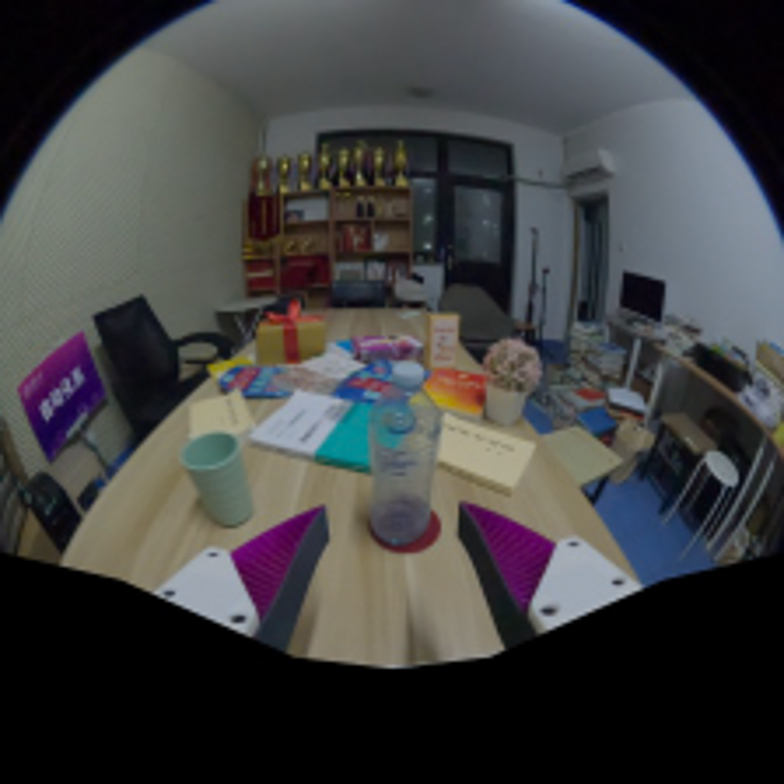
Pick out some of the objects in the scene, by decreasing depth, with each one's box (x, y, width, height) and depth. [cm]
black office chair: [438, 284, 84, 76], 267.0 cm
gold trophy: [252, 158, 21, 38], 251.2 cm
black office chair: [329, 280, 56, 28], 233.5 cm
gold gift box: [256, 322, 70, 42], 80.0 cm
orange book: [424, 368, 62, 52], 67.5 cm
beige notebook: [189, 388, 63, 50], 58.1 cm
beige notebook: [438, 413, 98, 81], 48.3 cm
red round coaster: [368, 511, 73, 42], 35.9 cm
green cup: [182, 430, 70, 95], 35.2 cm
clear plastic bottle: [371, 360, 70, 186], 26.0 cm

